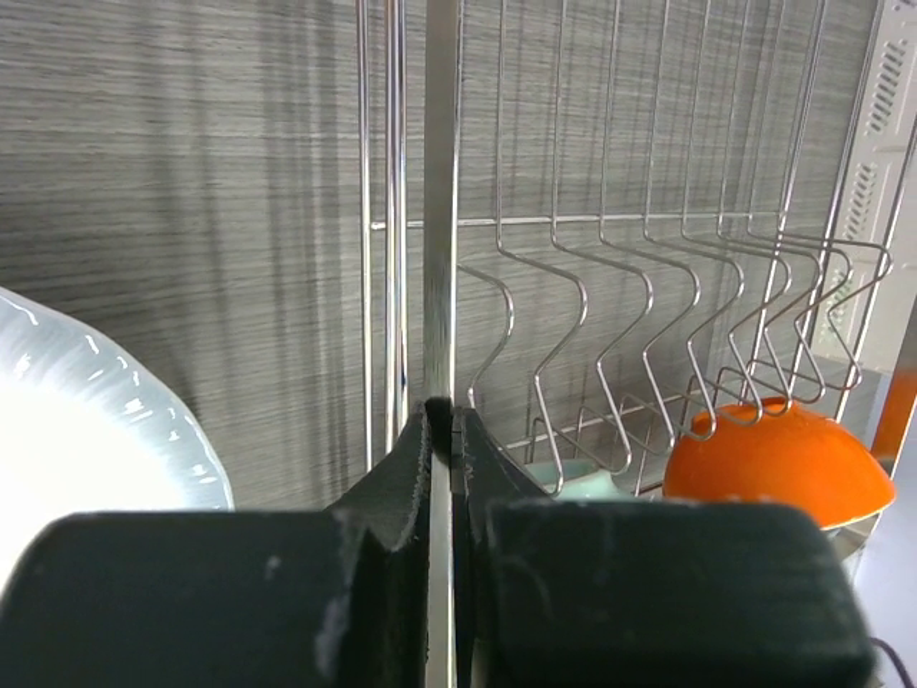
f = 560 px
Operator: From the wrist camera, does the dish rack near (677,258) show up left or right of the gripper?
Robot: Right
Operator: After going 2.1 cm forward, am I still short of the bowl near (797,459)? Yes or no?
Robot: Yes
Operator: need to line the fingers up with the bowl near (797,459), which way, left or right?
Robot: Right
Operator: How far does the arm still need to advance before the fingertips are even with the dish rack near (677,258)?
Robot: 17.9 cm
